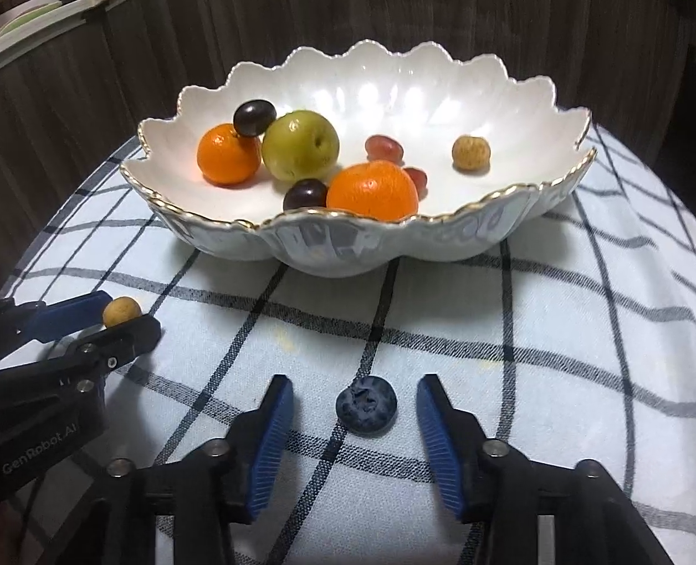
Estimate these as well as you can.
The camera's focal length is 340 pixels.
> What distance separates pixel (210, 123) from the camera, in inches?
about 9.3 inches
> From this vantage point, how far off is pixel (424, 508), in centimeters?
about 9.6 centimeters
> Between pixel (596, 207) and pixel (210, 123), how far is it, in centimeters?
about 29.5 centimeters
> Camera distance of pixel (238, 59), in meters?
about 0.627 meters
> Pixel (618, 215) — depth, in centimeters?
about 17.6 centimeters
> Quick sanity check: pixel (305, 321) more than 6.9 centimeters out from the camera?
yes
